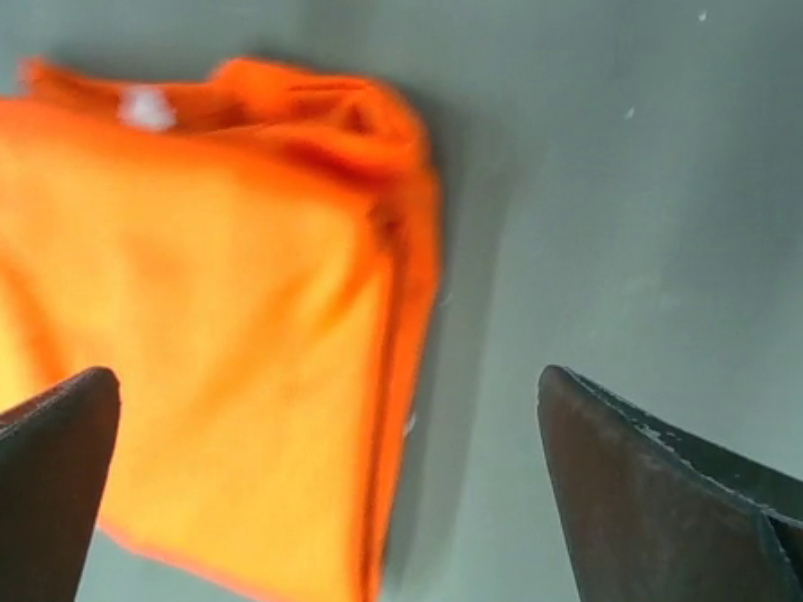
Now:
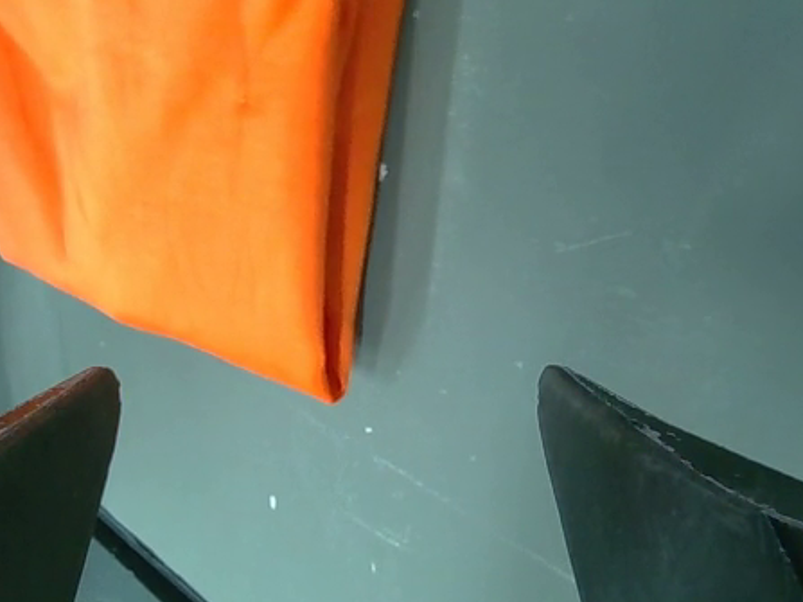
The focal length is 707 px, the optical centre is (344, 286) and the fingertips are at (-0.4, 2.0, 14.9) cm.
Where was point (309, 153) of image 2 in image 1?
[352, 436]
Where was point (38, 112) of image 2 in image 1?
[59, 353]
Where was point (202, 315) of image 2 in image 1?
[233, 554]
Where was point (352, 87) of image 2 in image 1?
[388, 373]
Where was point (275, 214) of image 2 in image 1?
[316, 481]
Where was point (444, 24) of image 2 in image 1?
[471, 310]
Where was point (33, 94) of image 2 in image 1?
[55, 337]
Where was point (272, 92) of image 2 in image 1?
[317, 385]
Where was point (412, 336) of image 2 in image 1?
[439, 571]
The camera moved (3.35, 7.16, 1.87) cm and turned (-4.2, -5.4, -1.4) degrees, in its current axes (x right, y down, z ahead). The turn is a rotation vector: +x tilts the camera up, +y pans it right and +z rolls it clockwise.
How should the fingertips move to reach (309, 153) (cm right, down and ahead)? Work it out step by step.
Same point in image 1: (352, 436)
Lens distortion: small
With the camera's turn undone = (352, 436) rotated by (4.2, 5.4, 1.4) degrees = (415, 384)
Parallax in y = 384 − 153 = 231 px
Pixels from centre = 384 − 286 = 98 px
Depth = (focal length × move down − pixels from centre × move ahead) ÷ parallax = (707 × 7.16 − 98 × 1.87) ÷ 231 = (5062.12 − 183.26) ÷ 231 = 4878.86 ÷ 231 = 21.1 cm
Right of the camera = (x − centre x) × depth ÷ focal length = (309 − 344) × 21.1 ÷ 707 = -1.0 cm
Down from the camera = (y − centre y) × depth ÷ focal length = (153 − 286) × 21.1 ÷ 707 = -4.0 cm
Offset = (right, down, depth) − fingertips = (-1.0, -4.0, 21.1) − (-0.4, 2.0, 14.9) = (-0.6, -6.0, 6.2) cm
Between the fingers? no
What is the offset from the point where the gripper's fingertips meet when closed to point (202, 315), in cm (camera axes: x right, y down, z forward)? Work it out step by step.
Same point in image 1: (233, 554)
Lens distortion: small
With the camera's turn undone = (233, 554) rotated by (4.2, 5.4, 1.4) degrees = (297, 492)
Parallax in y = 492 − 315 = 177 px
Pixels from centre = 492 − 286 = 206 px
Depth = (focal length × move down − pixels from centre × move ahead) ÷ parallax = (707 × 7.16 − 206 × 1.87) ÷ 177 = (5062.12 − 385.22) ÷ 177 = 4676.9 ÷ 177 = 26.4 cm
Right of the camera = (x − centre x) × depth ÷ focal length = (202 − 344) × 26.4 ÷ 707 = -5.3 cm
Down from the camera = (y − centre y) × depth ÷ focal length = (315 − 286) × 26.4 ÷ 707 = 1.1 cm
Offset = (right, down, depth) − fingertips = (-5.3, 1.1, 26.4) − (-0.4, 2.0, 14.9) = (-4.9, -0.9, 11.5) cm
Between the fingers? no
